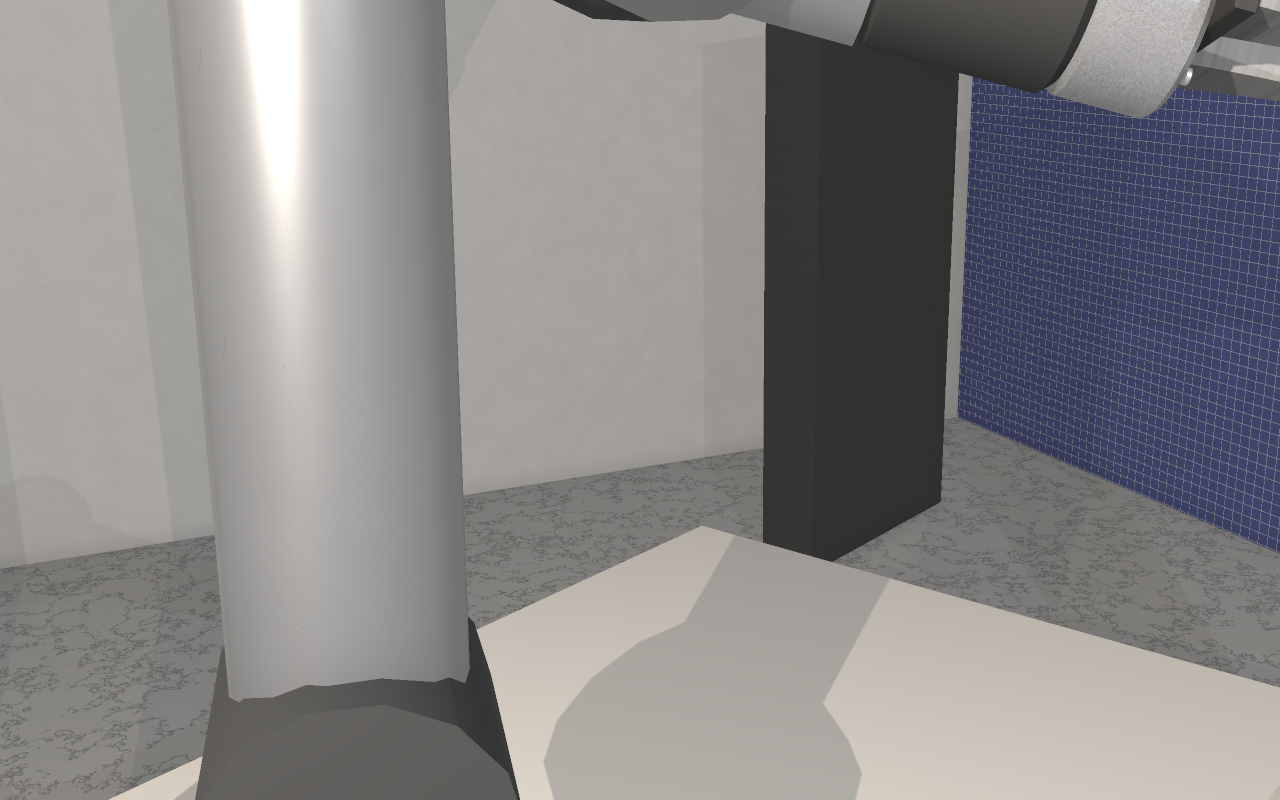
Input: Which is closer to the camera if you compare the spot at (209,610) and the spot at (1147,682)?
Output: That would be the spot at (1147,682).
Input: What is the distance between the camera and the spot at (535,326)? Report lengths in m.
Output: It's about 3.69 m away.
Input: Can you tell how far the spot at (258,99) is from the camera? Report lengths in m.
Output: Approximately 0.31 m.
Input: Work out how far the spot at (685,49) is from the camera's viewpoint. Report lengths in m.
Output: 3.67 m from the camera.
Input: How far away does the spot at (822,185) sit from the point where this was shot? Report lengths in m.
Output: The camera is 2.94 m from the spot at (822,185).
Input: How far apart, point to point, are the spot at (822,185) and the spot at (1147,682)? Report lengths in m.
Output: About 2.21 m, straight-line.
